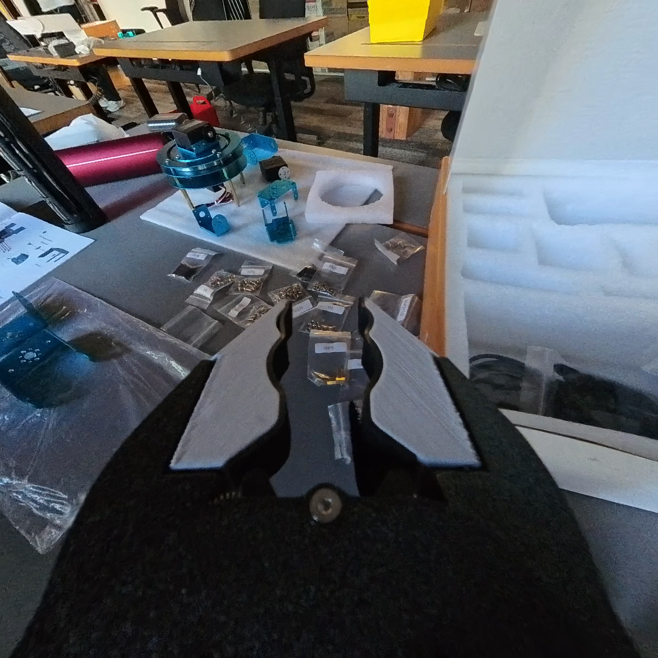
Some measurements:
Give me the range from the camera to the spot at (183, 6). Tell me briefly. 3981 mm or so.
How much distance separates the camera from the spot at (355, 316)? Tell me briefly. Looks like 286 mm.
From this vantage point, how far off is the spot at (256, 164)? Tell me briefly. About 508 mm.
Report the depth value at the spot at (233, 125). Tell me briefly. 2820 mm from the camera.
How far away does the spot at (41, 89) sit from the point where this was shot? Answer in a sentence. Its depth is about 2730 mm.
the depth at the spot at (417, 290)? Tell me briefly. 299 mm, roughly.
